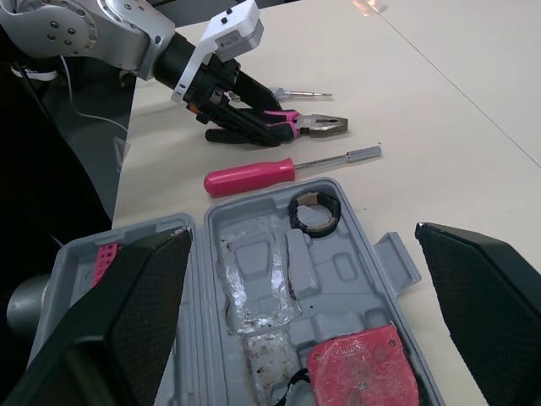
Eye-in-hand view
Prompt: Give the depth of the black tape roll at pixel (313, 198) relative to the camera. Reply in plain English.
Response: From the viewpoint of this photo, the black tape roll at pixel (313, 198) is 11.5 in away.

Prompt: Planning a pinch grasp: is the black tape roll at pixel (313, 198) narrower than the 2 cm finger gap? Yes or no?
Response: no

